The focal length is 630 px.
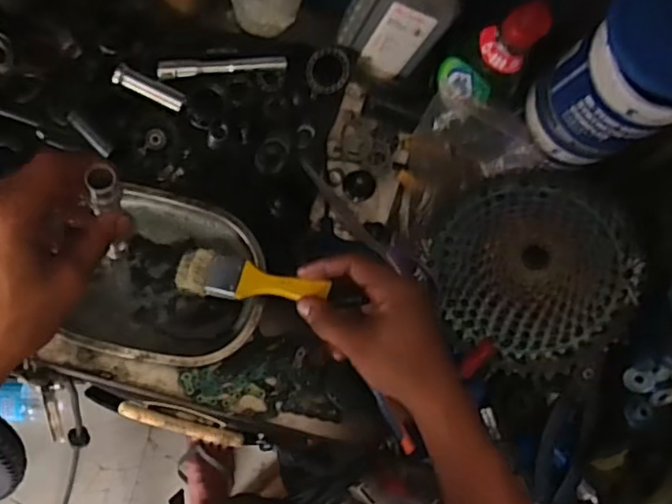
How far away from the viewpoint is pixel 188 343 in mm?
562

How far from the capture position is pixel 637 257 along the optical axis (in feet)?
2.08

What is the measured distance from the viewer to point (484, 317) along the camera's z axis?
617 millimetres

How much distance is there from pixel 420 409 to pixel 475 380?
0.15 meters

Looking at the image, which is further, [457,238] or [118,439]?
[118,439]

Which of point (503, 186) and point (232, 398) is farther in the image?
point (503, 186)

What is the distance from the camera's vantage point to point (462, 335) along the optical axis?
2.050 ft

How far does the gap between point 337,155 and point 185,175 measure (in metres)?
0.15

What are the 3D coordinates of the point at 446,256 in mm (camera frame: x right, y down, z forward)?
(100, 9, 644)

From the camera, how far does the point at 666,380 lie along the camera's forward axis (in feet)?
2.01

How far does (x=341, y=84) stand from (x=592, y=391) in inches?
14.61

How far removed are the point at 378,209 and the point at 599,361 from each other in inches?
9.70

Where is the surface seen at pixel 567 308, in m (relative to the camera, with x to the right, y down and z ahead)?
(0.201, 0.057, 0.613)

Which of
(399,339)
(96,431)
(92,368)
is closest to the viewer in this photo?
(399,339)

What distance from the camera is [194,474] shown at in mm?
1276

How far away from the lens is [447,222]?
66.0 centimetres

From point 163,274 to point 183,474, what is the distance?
34.44 inches

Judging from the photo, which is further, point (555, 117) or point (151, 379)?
point (555, 117)

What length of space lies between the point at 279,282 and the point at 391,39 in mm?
251

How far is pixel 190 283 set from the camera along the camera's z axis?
22.09 inches

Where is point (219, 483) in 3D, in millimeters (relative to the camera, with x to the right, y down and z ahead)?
(-250, 495, 1259)

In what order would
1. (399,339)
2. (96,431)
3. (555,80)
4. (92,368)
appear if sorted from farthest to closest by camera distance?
(96,431) > (555,80) > (92,368) > (399,339)

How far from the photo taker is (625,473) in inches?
23.68
